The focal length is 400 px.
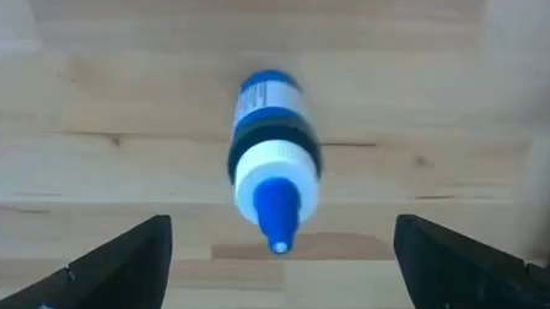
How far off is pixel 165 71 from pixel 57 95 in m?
0.06

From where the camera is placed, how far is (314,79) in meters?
0.20

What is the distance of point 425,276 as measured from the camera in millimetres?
96

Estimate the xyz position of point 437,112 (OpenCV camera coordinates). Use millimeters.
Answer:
(84, -22, 211)

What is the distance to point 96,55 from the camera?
19.8 centimetres

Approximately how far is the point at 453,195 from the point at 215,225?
0.14 metres

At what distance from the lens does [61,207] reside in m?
0.24

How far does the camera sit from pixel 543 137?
217mm

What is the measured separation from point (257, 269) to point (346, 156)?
9.7 centimetres

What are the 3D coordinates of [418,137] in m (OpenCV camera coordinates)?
(0.076, -0.009, 0.217)

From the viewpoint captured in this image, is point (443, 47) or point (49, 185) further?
point (49, 185)

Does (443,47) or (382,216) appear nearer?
(443,47)

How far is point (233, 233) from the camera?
0.806ft

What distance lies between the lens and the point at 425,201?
0.23 metres

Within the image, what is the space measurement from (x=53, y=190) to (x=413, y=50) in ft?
0.70

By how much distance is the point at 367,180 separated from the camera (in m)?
0.23

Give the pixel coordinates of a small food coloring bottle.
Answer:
(276, 171)

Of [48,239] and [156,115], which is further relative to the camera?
[48,239]
